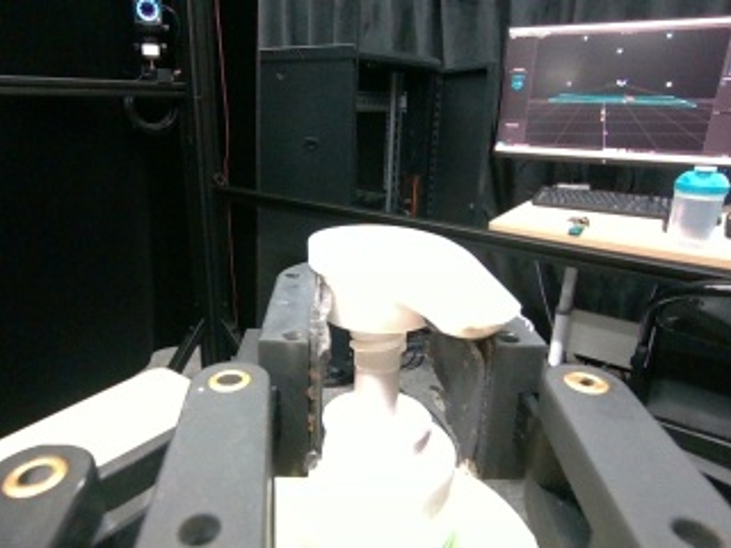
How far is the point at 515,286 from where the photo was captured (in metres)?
2.049

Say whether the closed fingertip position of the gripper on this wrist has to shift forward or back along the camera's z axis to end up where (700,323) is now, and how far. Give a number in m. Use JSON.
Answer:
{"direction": "forward", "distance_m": 0.909}

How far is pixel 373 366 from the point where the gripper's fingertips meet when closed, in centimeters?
3.0

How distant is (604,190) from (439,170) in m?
0.611

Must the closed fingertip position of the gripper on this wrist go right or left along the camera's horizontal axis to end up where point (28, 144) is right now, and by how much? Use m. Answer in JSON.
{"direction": "left", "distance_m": 0.830}

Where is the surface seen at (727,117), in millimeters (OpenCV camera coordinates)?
(882, -383, 1256)

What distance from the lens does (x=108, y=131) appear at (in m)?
1.340

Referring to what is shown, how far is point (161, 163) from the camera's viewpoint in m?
1.515

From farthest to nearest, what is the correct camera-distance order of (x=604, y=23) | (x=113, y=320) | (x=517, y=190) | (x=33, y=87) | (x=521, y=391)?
1. (x=517, y=190)
2. (x=113, y=320)
3. (x=604, y=23)
4. (x=33, y=87)
5. (x=521, y=391)

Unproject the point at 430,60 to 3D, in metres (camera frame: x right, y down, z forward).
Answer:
(0.236, -0.782, 1.829)

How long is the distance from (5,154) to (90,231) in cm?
30.3

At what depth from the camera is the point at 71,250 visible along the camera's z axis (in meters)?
1.330

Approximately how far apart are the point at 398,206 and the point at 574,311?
34.55 inches

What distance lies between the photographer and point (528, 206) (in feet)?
4.606

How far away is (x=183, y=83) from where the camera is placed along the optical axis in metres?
1.396

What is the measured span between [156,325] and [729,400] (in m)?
1.590

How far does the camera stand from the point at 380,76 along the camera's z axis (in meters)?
2.027

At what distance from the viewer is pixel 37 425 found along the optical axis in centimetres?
59.4

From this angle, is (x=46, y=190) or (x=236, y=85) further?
(x=236, y=85)

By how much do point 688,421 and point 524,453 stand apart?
3.828 ft

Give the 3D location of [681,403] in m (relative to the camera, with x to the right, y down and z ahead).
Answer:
(0.655, 0.268, 1.063)

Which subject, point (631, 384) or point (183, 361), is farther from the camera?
point (183, 361)

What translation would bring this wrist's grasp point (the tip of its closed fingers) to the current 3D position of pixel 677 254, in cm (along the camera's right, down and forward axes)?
(60.0, -4.4, 87.8)

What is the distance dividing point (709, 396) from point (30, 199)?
1.626 metres

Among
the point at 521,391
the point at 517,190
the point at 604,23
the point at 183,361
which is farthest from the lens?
the point at 517,190

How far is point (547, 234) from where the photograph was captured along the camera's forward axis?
3.664ft

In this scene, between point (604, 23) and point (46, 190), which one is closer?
point (46, 190)
